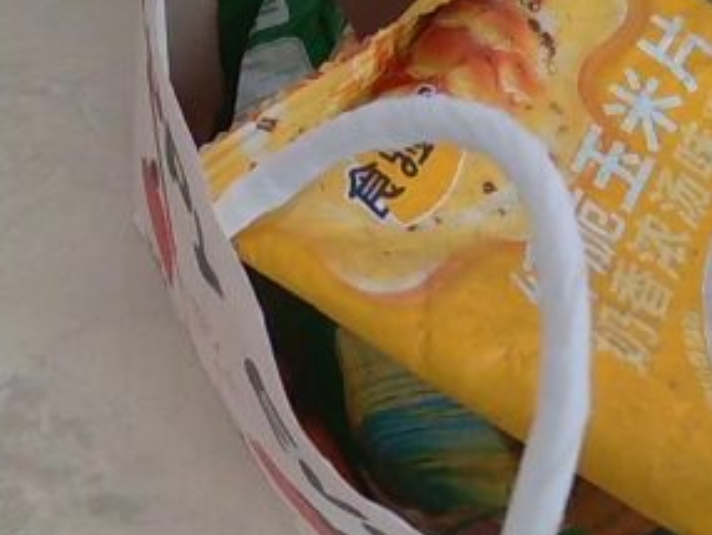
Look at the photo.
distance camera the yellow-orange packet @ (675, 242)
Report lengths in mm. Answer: 195
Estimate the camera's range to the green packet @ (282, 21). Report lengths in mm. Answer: 236
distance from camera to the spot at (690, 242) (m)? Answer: 0.196
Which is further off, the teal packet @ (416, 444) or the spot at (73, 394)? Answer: spot at (73, 394)
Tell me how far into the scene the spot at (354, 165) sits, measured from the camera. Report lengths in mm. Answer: 174
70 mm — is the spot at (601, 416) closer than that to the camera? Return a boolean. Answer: False
